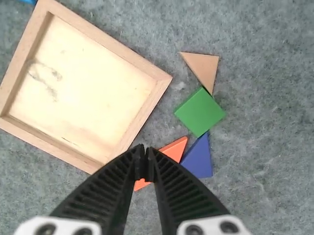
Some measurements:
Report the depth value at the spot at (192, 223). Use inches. 2.9 in
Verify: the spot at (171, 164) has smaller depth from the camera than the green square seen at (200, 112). Yes
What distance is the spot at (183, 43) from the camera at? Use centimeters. 20.3 cm
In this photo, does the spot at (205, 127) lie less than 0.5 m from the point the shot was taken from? Yes
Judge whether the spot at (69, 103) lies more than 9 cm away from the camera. Yes
